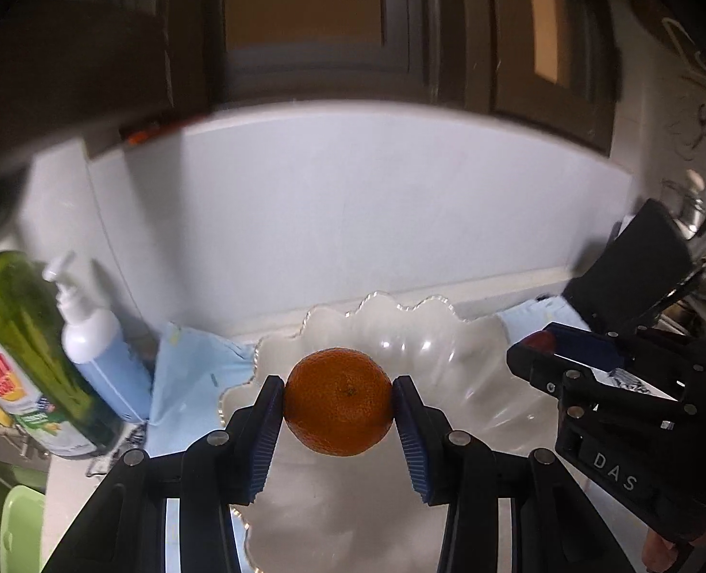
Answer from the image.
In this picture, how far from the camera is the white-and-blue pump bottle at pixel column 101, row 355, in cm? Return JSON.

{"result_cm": 17.1}

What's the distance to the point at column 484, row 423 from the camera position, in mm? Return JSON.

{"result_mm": 235}

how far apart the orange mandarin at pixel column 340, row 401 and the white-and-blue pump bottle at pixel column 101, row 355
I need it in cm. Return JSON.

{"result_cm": 21.4}

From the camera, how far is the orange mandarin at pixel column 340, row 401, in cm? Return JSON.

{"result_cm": 9.9}

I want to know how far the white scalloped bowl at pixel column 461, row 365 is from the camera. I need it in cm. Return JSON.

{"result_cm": 27.6}

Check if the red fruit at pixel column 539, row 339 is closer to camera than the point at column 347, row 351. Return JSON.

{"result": false}

